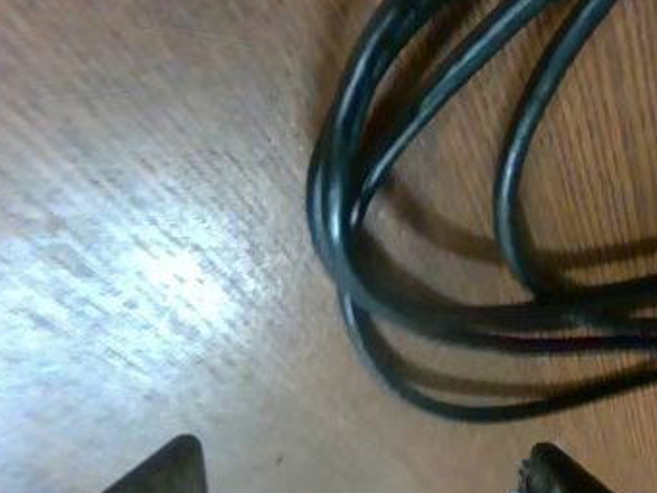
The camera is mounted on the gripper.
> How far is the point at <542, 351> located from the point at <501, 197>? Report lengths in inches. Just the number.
2.6
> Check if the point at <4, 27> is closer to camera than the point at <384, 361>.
Yes
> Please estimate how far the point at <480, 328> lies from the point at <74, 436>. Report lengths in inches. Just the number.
4.6
